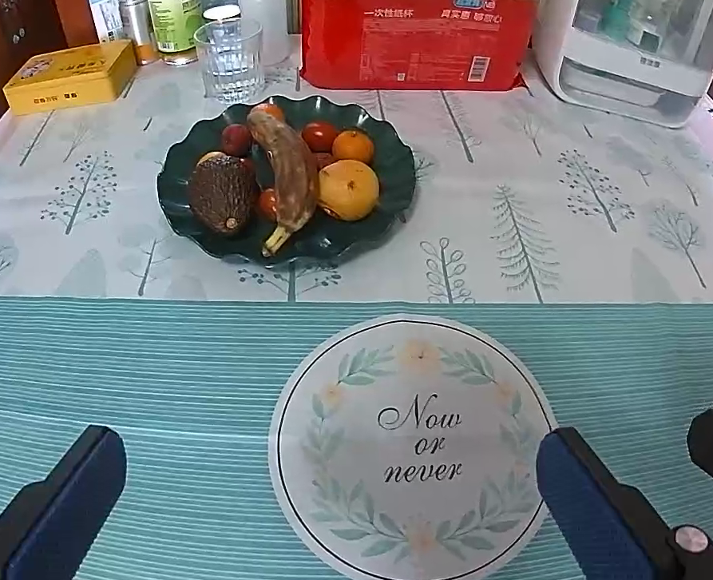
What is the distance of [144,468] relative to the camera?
0.971 feet

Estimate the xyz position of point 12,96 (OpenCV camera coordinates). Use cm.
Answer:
(-48.0, -27.7, 52.7)

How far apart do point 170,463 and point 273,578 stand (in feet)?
0.342

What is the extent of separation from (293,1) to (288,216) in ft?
1.601

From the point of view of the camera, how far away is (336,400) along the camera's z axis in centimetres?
33.8

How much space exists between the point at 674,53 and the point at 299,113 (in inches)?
19.84

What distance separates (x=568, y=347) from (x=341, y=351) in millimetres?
184

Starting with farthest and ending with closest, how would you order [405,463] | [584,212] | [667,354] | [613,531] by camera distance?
[584,212] → [667,354] → [405,463] → [613,531]

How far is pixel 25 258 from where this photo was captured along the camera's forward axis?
398 millimetres

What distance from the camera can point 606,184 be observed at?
1.643 ft

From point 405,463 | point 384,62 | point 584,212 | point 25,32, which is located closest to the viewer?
point 405,463

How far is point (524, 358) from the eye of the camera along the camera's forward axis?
0.366m

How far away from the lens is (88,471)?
0.088 meters

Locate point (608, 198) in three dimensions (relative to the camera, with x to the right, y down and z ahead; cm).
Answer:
(28.0, -10.0, 48.6)

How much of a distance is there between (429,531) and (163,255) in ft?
1.020

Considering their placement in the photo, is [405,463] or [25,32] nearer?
[405,463]

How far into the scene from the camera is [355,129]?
499 millimetres

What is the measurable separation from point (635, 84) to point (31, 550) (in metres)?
0.737

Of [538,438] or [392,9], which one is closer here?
[538,438]

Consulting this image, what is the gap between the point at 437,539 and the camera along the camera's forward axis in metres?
0.283

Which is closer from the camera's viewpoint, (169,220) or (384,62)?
(169,220)

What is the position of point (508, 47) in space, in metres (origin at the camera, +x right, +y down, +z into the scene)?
(0.192, -0.299, 0.536)

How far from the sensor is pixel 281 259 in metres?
0.382
